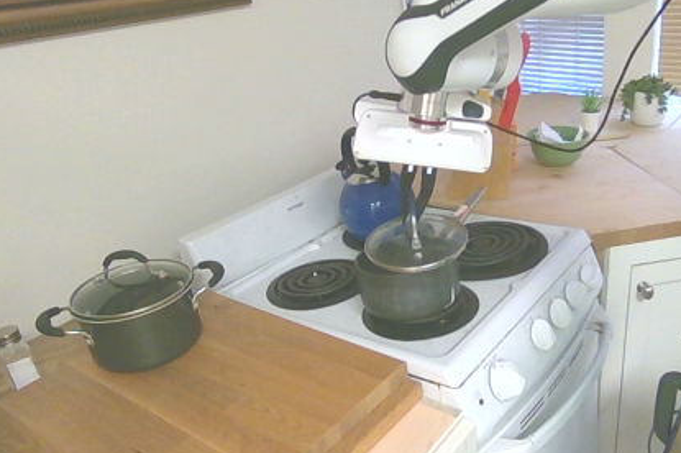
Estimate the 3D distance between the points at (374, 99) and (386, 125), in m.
0.040
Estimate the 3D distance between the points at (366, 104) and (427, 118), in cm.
9.4
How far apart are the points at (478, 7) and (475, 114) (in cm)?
23.5
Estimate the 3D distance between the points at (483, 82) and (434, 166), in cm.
17.9
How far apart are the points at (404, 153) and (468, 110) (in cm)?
11.0
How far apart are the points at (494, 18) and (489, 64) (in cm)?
11.8
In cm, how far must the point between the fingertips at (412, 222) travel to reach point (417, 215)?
2.0
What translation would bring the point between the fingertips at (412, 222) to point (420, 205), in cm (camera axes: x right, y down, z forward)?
1.2, -2.4, -2.2
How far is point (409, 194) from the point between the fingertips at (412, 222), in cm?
5.1
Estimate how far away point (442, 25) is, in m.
0.718
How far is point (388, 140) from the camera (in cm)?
93.1
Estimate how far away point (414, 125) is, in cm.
91.6
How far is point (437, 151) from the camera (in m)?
0.939
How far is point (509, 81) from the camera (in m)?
0.828
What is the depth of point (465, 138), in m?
0.936
